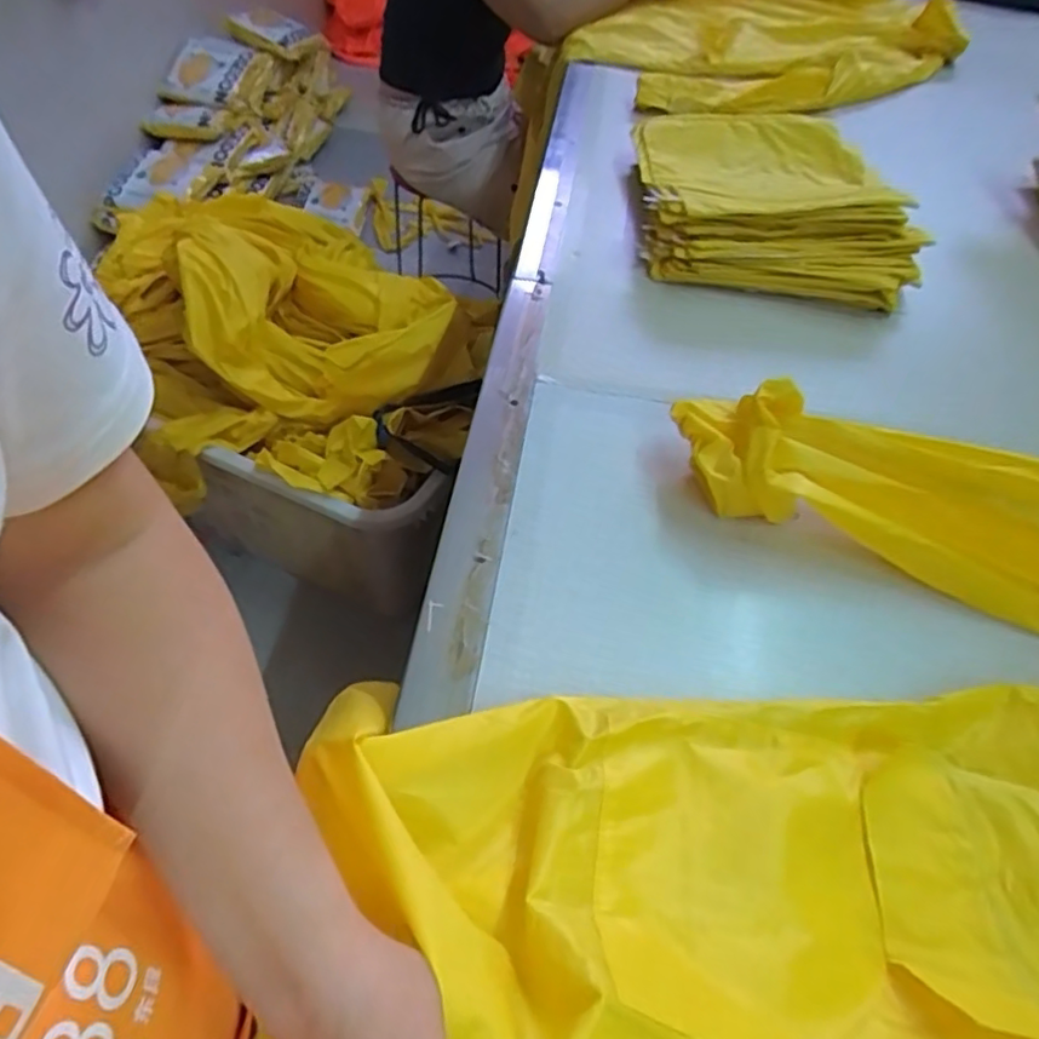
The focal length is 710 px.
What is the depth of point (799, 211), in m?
0.85
